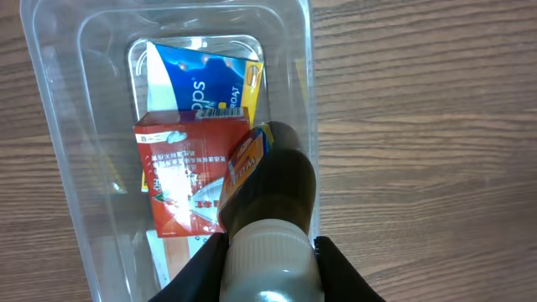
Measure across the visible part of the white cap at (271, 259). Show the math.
True span ≈ 2.6 cm
Edge pixels: (225, 260), (315, 259)
Span in pixels = √((315 - 225)² + (260 - 259)²) = 90 px
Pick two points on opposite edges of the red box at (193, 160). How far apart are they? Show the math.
True span ≈ 8.8 cm
Edge pixels: (191, 111), (196, 234)
Span in pixels = √((196 - 191)² + (234 - 111)²) = 123 px
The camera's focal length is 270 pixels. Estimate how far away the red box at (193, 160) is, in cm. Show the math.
Distance = focal length × true span / span in pixels = 270 × 8.8 / 123 = 19.3 cm
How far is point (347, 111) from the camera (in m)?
0.252
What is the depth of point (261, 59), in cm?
22.9
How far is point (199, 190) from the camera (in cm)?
18.6
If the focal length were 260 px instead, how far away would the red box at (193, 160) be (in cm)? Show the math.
Distance = focal length × true span / span in pixels = 260 × 8.8 / 123 = 18.6 cm
